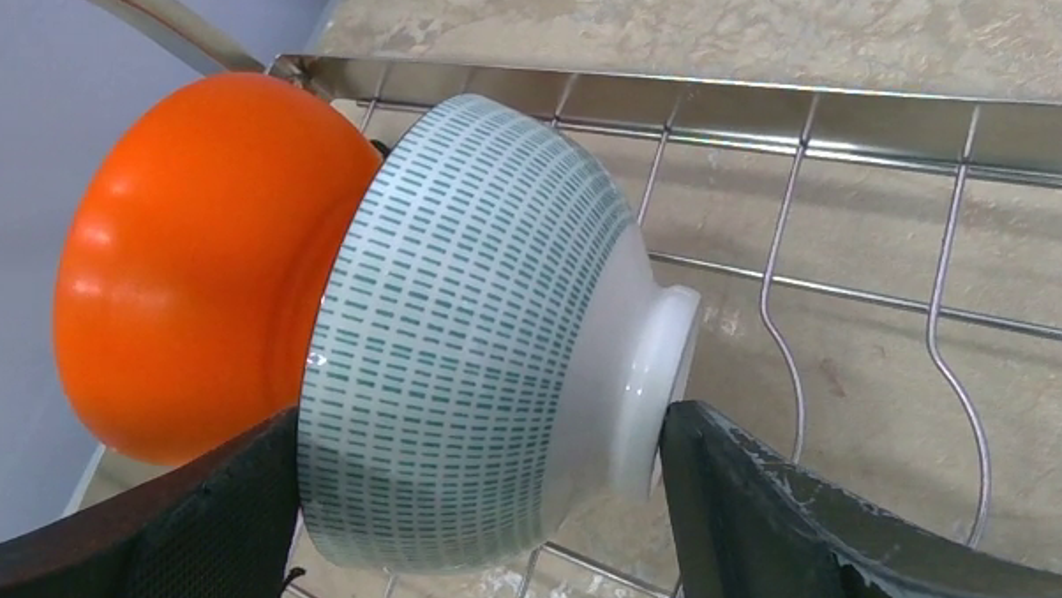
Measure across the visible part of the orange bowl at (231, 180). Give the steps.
True size ≈ 9.8 cm
Opposite edges: (132, 457), (267, 76)
Size in the image = sqrt((267 - 132)^2 + (457 - 76)^2) = 404 px
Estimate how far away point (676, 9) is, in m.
0.291
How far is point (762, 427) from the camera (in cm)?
22.8
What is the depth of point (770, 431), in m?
0.226
